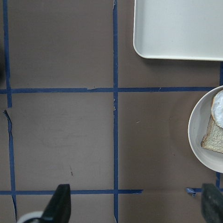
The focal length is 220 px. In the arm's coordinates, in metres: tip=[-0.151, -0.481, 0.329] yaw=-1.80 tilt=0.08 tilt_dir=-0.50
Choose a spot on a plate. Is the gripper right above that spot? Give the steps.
Plate: at (197, 123)
Where the gripper would land: (121, 131)
Gap right in the image ≈ 0.173 m
Gap up in the image ≈ 0.017 m
Image right, in the arm's axes = (cos(yaw), sin(yaw)) = (cos(-1.80), sin(-1.80)) = (-0.227, -0.974)
Image up, in the arm's axes = (-sin(yaw), cos(yaw)) = (0.974, -0.227)
Move = gap right × image right + gap up × image up = 0.173 × (-0.227, -0.974) + 0.017 × (0.974, -0.227) = (-0.023, -0.172) m
Target = tip + move = (-0.151, -0.481) + (-0.023, -0.172) = (-0.174, -0.653) m
Distance to move = √((-0.023)² + (-0.172)²) = 0.174 m
Lined up (within 0.02 m)? 0.174 ≥ 0.02, so no
